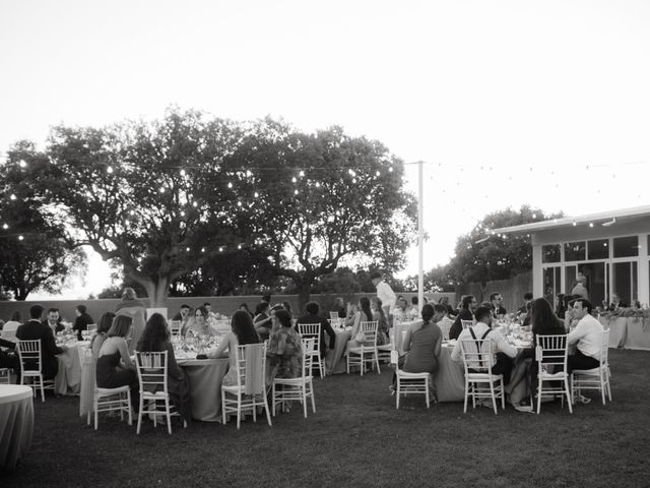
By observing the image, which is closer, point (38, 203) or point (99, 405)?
point (99, 405)

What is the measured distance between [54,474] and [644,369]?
10531mm

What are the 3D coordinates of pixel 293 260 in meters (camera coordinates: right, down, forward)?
(-1.53, 0.80, 29.25)

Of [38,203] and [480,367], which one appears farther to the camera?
[38,203]

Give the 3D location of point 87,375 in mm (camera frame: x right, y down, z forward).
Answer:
(-2992, 1659, 7707)

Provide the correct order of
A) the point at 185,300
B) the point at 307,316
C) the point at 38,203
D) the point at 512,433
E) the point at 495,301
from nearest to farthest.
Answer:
1. the point at 512,433
2. the point at 307,316
3. the point at 495,301
4. the point at 38,203
5. the point at 185,300

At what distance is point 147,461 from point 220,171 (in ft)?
62.7

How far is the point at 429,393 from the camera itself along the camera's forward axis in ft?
29.1

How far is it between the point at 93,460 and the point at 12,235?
21.3 metres

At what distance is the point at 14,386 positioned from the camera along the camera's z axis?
550cm

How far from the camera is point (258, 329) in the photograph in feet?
33.8

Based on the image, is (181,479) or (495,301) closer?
(181,479)

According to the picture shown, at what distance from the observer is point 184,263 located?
2572 cm

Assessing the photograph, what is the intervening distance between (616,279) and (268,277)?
15.2 meters

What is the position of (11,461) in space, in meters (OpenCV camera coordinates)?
(-2.74, 1.90, 5.35)

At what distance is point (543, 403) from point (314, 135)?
18.9 m

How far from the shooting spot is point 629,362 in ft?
41.9

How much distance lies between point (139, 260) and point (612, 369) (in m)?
20.3

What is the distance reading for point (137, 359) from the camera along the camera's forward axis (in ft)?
23.6

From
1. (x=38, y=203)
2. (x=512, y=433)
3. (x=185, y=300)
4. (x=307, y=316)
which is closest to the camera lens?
(x=512, y=433)

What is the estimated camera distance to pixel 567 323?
34.8 ft

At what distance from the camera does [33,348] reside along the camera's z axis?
9773 mm

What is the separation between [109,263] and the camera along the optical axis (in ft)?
104
